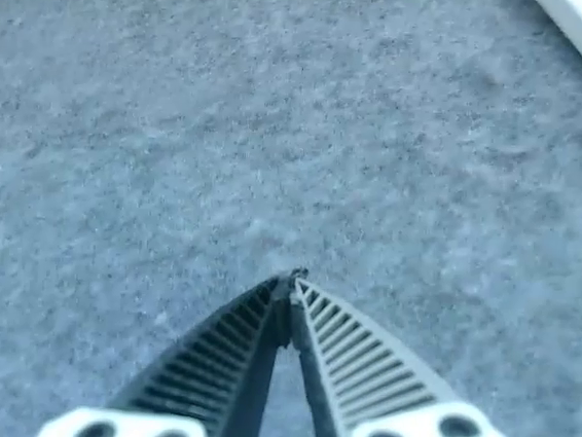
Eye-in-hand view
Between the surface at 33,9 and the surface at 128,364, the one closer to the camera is the surface at 128,364.
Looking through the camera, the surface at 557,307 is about 14.8 centimetres away.
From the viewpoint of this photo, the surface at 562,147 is 16.9 centimetres away.
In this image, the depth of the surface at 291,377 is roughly 15.2 centimetres.
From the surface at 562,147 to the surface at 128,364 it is 17.3 centimetres.
